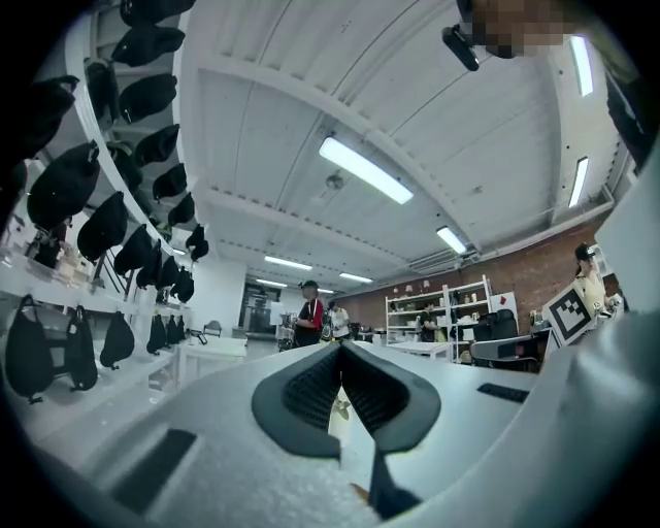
<question>Are the camera and pixel x=207, y=198 separated by more than 1 m?</question>
<answer>yes</answer>
<question>So how far away from us is pixel x=377, y=297 in this picture? (Unit: m)</question>
<answer>approx. 5.04 m</answer>
<question>what depth is pixel x=229, y=249 at
(Unit: m)</question>
<answer>approx. 3.78 m</answer>
